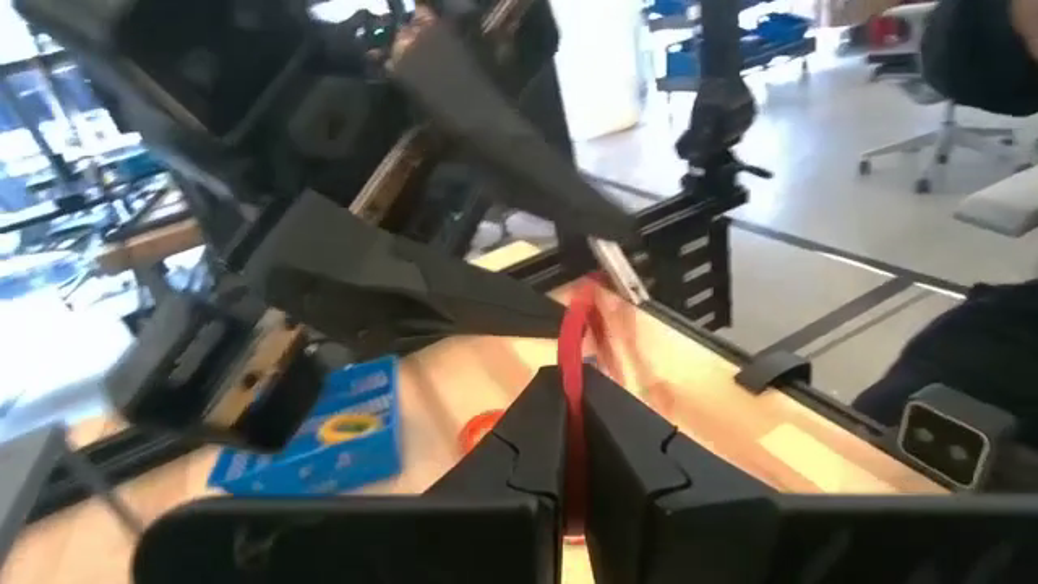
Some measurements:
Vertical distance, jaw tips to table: 23.6 cm
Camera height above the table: 30.4 cm
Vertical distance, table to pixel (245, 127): 29.7 cm
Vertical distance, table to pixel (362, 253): 26.2 cm
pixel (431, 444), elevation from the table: 0.0 cm
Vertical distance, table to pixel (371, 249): 26.3 cm
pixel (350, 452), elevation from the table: 4.0 cm
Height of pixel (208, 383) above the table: 23.7 cm
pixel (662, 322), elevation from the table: 0.0 cm
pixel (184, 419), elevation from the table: 23.2 cm
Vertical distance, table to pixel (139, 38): 32.1 cm
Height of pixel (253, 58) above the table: 31.3 cm
